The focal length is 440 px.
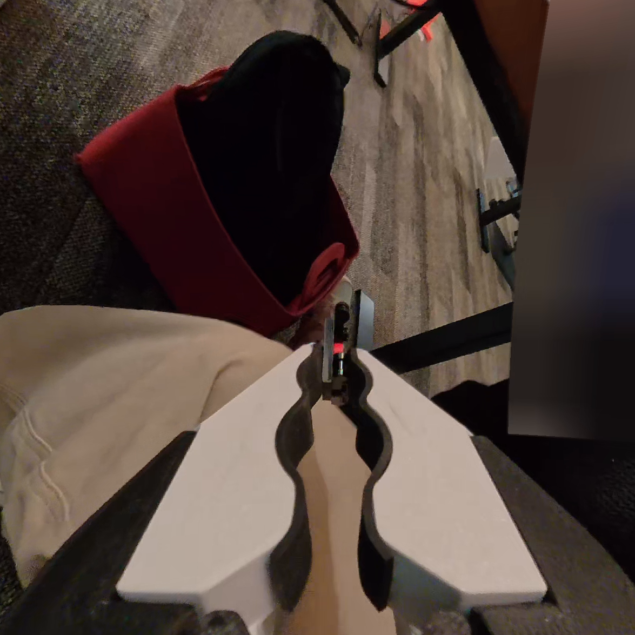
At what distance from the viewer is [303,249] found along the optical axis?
0.893m

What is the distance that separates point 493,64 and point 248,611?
0.308 metres

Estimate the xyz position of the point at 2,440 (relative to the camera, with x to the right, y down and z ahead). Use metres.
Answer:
(-0.264, 0.108, 0.370)

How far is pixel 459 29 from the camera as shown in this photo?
0.283 m

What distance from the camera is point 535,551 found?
6.2 cm

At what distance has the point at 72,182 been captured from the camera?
32.22 inches

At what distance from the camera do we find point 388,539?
0.066 meters

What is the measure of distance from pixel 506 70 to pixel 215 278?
0.575 m

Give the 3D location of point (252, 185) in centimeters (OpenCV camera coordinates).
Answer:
(-10.9, -21.6, 81.7)

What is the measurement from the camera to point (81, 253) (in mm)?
780

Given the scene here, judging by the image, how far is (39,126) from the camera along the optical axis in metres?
0.813

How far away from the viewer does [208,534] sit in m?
0.069

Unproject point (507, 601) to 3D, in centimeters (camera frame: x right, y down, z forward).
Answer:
(2.8, 4.1, 5.5)

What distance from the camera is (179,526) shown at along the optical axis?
0.230 ft
